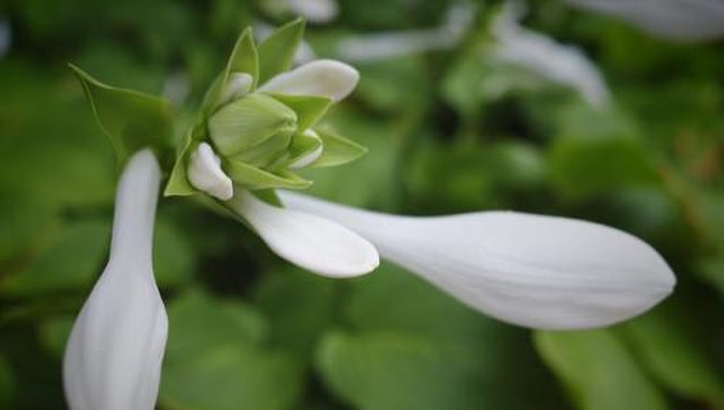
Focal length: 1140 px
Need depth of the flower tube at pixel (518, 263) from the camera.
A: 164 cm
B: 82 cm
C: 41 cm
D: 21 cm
D
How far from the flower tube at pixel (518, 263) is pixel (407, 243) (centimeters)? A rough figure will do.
2 cm.
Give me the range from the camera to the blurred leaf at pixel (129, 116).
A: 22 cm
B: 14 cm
A
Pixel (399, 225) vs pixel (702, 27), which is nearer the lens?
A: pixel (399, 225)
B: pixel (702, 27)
A
